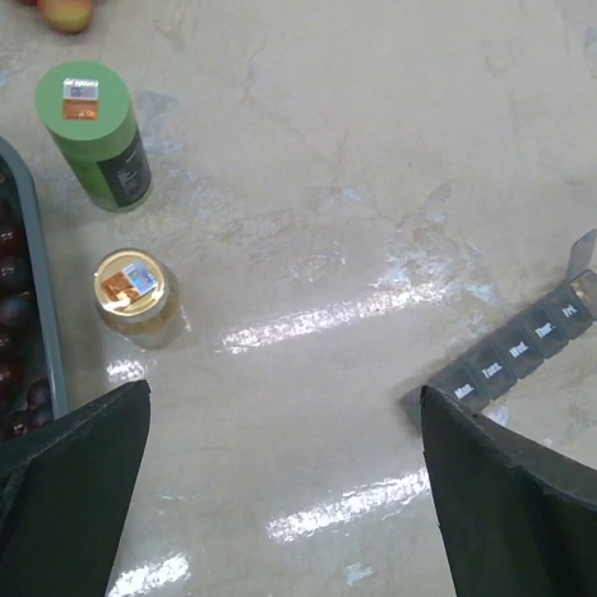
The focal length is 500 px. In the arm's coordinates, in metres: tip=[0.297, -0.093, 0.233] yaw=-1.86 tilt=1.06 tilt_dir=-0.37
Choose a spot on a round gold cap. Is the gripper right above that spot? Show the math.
Round gold cap: at (130, 286)
Going straight down, the gripper lands at: (250, 407)
Error right in the image ≈ -0.069 m
Error up in the image ≈ 0.062 m
Image right, in the arm's axes = (cos(yaw), sin(yaw)) = (cos(-1.86), sin(-1.86)) = (-0.285, -0.958)
Image up, in the arm's axes = (-sin(yaw), cos(yaw)) = (0.958, -0.285)
Move = error right · image right + error up · image up = -0.069 · (-0.285, -0.958) + 0.062 · (0.958, -0.285) = (0.079, 0.048) m
New position = tip + move = (0.297, -0.093) + (0.079, 0.048) = (0.376, -0.045) m
Length of the move = √(0.079² + 0.048²) = 0.092 m
Lined up (within 0.02 m)? 0.092 ≥ 0.02, so no
